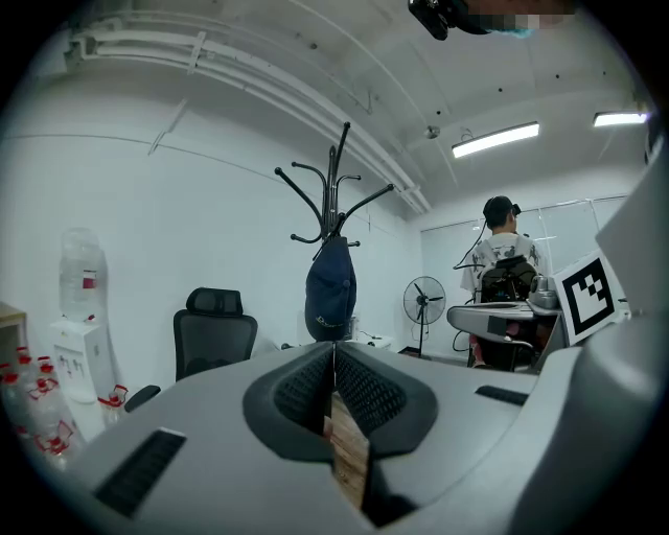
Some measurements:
When the spot at pixel column 373, row 265 and the spot at pixel column 252, row 315 are compared by camera distance, the farther is the spot at pixel column 373, row 265.
When the spot at pixel column 352, row 363 and the spot at pixel column 381, row 243 are compared by camera distance, the farther is the spot at pixel column 381, row 243.
When the spot at pixel column 234, row 192 and the spot at pixel column 301, row 209 are compared by camera distance, the farther is the spot at pixel column 301, row 209.
Measured from the camera, the spot at pixel column 440, row 318 is 264 centimeters away.
From the spot at pixel column 234, row 192 to the spot at pixel column 352, row 363 it is 156 centimeters.
